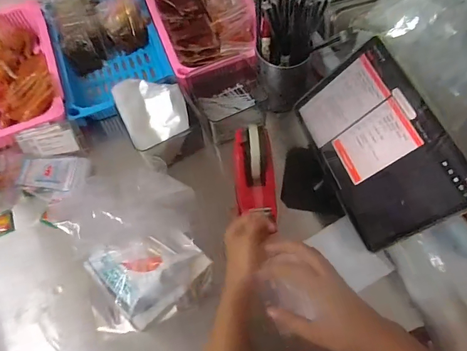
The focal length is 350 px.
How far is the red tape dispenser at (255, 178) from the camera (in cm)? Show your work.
Edges: (250, 124), (257, 211)
Real size ≈ 13.2 cm
Size in pixels = √((257 − 250)² + (211 − 124)²) = 87 px
Distance from the camera = focal length × real size / size in pixels = 350 × 13.2 / 87 = 53.1 cm
